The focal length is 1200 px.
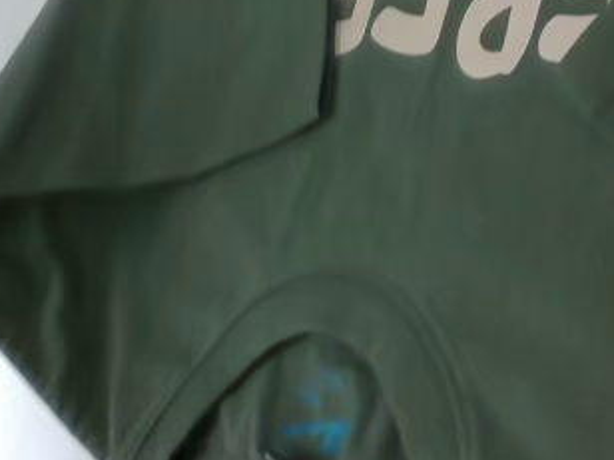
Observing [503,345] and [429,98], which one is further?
[429,98]

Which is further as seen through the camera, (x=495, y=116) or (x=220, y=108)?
(x=220, y=108)

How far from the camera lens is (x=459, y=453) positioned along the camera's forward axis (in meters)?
0.313

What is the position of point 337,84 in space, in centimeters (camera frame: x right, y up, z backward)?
(1.1, 5.0, -41.1)

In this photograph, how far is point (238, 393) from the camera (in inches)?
16.36

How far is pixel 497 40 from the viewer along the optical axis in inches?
13.55

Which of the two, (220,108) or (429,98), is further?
(220,108)

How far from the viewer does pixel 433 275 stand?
1.125 ft

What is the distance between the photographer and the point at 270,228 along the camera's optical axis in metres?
0.427

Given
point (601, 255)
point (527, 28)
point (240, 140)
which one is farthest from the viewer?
point (240, 140)

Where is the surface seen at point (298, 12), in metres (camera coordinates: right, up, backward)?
(-0.003, 0.080, -0.442)

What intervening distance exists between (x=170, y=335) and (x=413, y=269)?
0.144m

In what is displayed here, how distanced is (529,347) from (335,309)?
86 mm

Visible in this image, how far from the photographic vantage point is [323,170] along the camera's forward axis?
0.407 m

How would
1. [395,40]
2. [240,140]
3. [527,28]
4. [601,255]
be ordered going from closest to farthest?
[601,255] < [527,28] < [395,40] < [240,140]

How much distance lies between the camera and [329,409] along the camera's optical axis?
1.214 feet

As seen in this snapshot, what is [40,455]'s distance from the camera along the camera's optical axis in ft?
1.819

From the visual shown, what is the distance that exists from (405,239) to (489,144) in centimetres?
4.2

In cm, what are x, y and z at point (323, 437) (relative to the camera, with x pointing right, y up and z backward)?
(0.5, -6.3, -37.0)

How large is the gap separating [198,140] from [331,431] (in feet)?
0.518

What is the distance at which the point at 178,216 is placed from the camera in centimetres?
48.6

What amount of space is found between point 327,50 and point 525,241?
133mm

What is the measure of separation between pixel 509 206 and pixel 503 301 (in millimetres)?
27
